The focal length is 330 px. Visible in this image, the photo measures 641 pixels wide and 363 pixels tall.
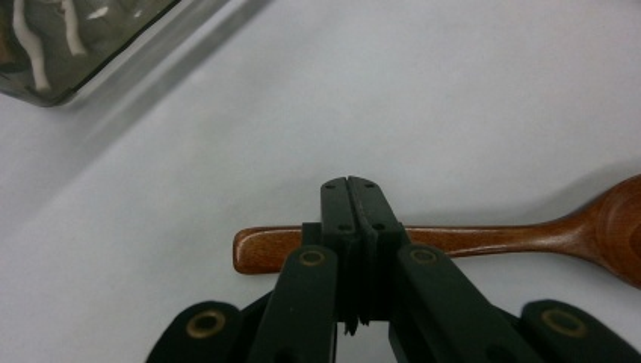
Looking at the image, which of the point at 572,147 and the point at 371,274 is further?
the point at 572,147

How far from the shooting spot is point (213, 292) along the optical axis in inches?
4.64

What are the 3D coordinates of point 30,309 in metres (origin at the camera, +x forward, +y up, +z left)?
(0.119, -0.046, 0.105)

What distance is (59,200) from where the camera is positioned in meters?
0.122

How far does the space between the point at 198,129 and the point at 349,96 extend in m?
0.058

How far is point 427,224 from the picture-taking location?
4.65 inches

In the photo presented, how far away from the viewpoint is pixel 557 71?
12.1 cm

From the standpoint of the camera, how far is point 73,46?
10.8 cm

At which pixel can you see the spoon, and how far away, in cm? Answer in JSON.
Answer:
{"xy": [452, 239], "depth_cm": 10.4}

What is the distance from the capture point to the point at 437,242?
0.322ft

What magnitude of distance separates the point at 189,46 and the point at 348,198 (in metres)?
0.089

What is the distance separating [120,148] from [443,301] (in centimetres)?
12.3

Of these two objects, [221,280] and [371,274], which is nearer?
[371,274]

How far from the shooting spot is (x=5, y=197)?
0.123 m

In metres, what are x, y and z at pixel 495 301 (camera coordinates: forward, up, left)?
(0.115, -0.042, -0.062)

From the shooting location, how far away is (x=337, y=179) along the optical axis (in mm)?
119

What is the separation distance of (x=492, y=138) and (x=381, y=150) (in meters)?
0.041
